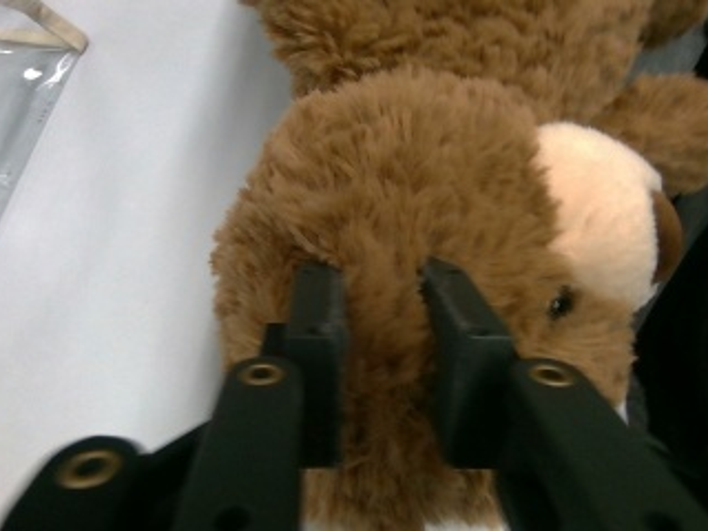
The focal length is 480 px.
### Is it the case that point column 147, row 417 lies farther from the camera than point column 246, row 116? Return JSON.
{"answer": false}

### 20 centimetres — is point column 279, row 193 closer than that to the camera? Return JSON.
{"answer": true}

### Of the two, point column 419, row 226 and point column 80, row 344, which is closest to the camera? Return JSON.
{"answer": "point column 419, row 226"}

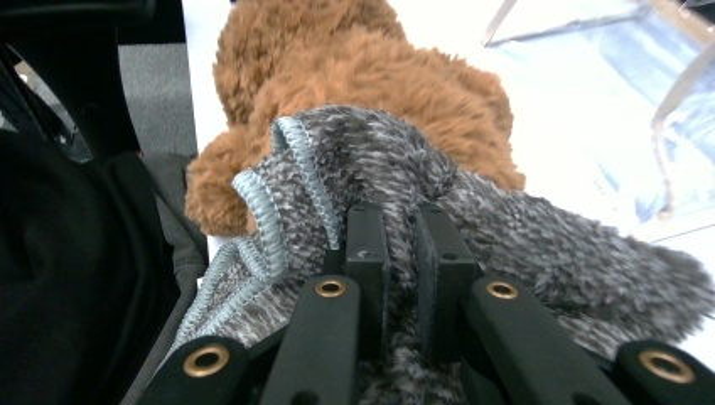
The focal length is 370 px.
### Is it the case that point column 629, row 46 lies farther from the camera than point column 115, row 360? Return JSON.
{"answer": true}

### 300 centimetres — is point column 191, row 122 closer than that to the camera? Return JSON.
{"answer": true}

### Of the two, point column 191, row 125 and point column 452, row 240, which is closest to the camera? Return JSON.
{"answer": "point column 452, row 240"}

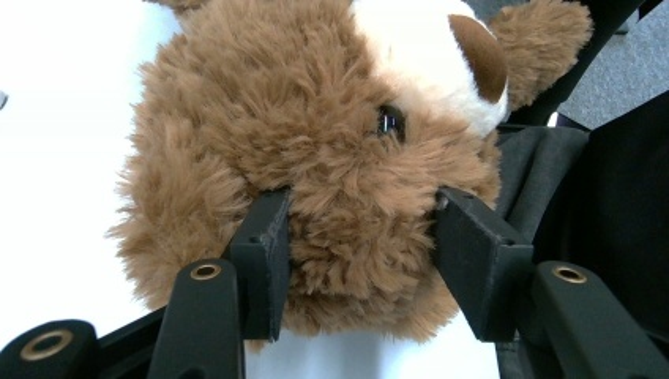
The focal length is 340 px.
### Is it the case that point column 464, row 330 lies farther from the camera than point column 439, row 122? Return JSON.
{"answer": true}

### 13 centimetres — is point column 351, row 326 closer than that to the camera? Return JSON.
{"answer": true}

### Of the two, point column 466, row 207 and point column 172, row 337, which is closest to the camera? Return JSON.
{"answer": "point column 172, row 337"}

